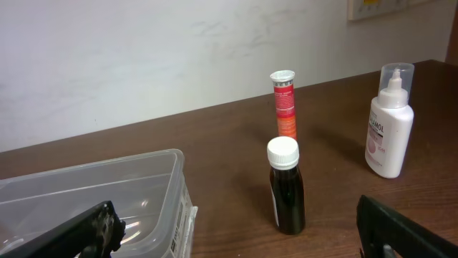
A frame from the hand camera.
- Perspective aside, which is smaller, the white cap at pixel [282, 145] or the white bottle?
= white cap
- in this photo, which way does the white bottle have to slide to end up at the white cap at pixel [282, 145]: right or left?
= left
